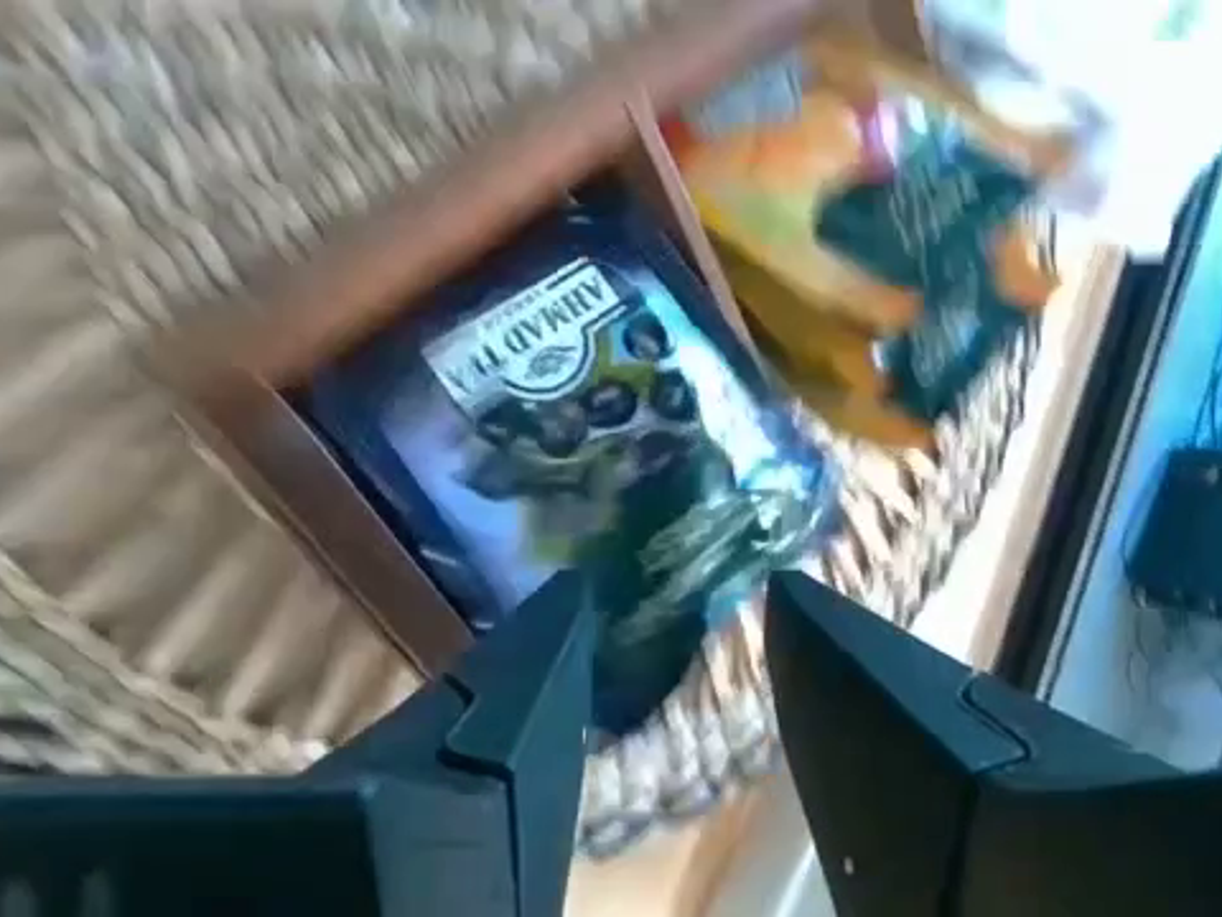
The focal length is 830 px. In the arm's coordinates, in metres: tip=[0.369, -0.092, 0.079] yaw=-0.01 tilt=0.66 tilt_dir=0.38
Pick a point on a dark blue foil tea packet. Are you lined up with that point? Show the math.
Dark blue foil tea packet: at (576, 419)
Where the gripper would land if it went straight down: (580, 560)
Error right in the picture ≈ 0.002 m
Error up in the picture ≈ 0.022 m
Picture right, in the arm's axes = (cos(yaw), sin(yaw)) = (cos(-0.01), sin(-0.01)) = (1.000, -0.010)
Picture up, in the arm's axes = (-sin(yaw), cos(yaw)) = (0.010, 1.000)
Move = error right × picture right + error up × picture up = 0.002 × (1.000, -0.010) + 0.022 × (0.010, 1.000) = (0.002, 0.022) m
Target = tip + move = (0.369, -0.092) + (0.002, 0.022) = (0.371, -0.070) m
Distance to move = √(0.002² + 0.022²) = 0.022 m
Lined up (within 0.02 m)? 0.022 ≥ 0.02, so no
